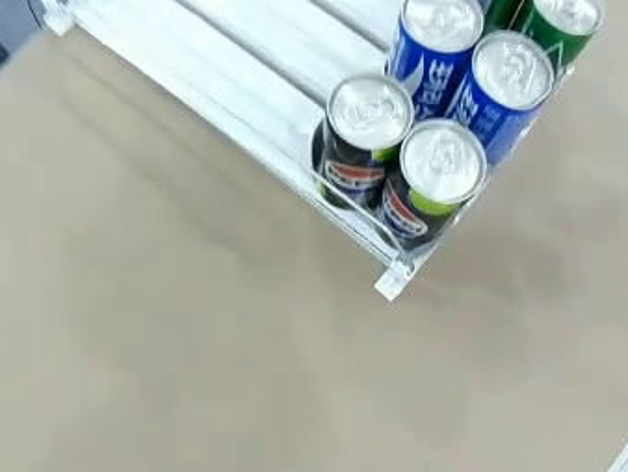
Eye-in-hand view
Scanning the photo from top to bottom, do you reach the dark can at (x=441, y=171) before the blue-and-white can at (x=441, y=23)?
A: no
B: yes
A
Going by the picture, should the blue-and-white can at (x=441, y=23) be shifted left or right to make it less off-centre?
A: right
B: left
B
